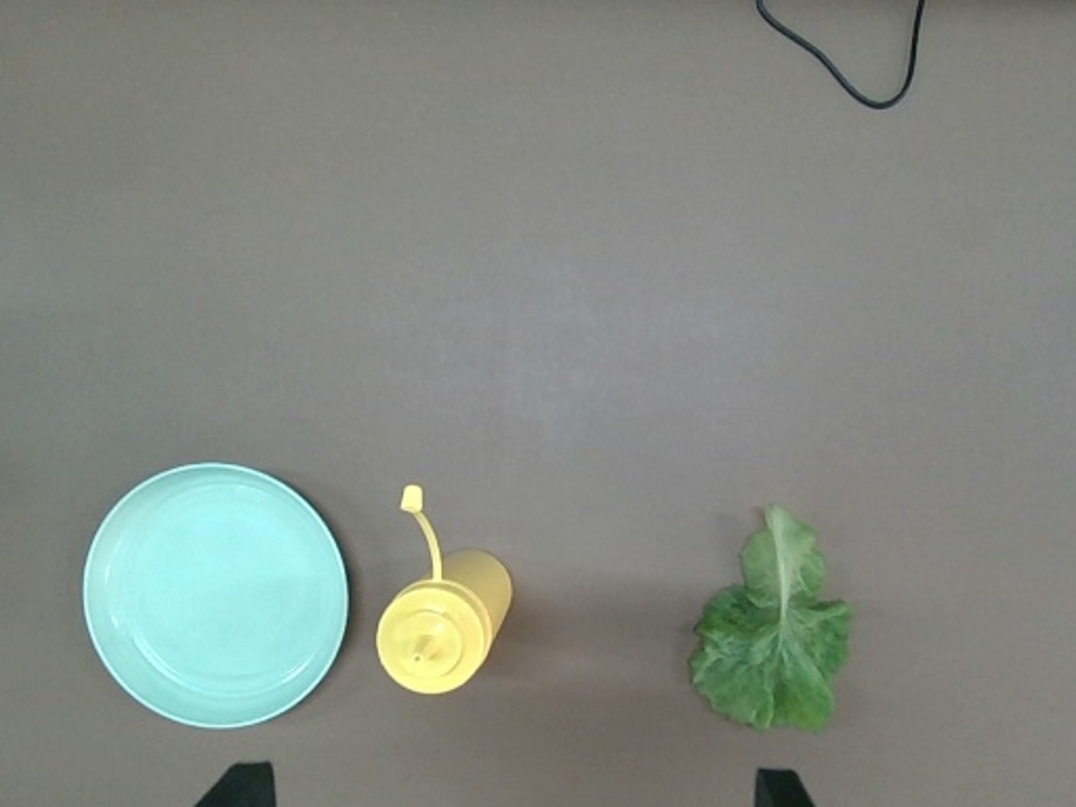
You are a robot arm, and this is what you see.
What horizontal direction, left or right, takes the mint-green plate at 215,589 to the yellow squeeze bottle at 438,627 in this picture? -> right
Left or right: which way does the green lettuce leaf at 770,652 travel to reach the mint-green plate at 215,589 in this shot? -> left
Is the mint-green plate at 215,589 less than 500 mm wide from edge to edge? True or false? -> True.
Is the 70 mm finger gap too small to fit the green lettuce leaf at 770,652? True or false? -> True.
